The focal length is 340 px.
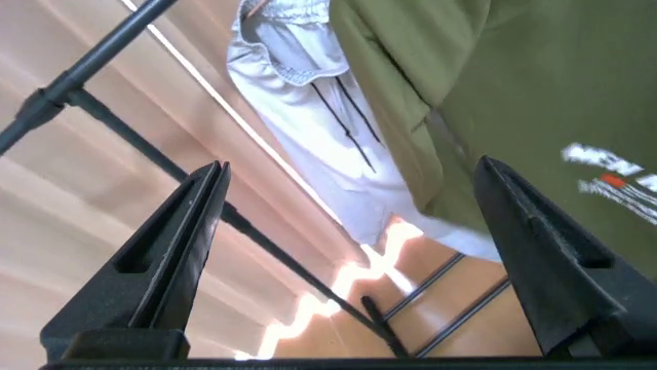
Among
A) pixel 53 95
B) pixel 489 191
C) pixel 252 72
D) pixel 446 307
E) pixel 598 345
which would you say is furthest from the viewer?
pixel 446 307

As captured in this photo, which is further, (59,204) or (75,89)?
(59,204)

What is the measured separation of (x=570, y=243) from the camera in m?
0.10

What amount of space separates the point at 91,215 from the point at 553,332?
94.2 cm

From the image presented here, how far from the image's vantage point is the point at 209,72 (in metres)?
0.74

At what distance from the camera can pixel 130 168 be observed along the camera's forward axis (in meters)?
0.80

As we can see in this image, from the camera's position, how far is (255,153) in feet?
3.02

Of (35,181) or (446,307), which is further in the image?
(446,307)

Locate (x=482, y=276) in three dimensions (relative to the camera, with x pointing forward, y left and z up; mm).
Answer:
(1145, -552, -309)

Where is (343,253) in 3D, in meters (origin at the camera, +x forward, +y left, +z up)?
(1.339, -0.082, -0.264)

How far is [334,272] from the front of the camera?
55.59 inches

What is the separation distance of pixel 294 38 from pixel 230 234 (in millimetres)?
687

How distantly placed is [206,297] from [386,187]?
761 mm

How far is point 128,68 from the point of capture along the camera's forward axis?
70.5cm

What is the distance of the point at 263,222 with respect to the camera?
108.6cm

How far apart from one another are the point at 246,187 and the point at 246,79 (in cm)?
42.6

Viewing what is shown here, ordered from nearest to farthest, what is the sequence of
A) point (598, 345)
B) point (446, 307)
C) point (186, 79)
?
1. point (598, 345)
2. point (186, 79)
3. point (446, 307)

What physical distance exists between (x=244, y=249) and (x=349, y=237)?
38.6 centimetres

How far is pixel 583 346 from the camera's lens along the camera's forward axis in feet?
0.31

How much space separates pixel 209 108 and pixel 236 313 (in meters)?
0.79

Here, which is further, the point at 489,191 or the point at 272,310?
the point at 272,310

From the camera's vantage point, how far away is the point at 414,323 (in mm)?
1183

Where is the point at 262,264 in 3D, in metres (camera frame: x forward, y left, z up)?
(1.189, 0.213, -0.274)
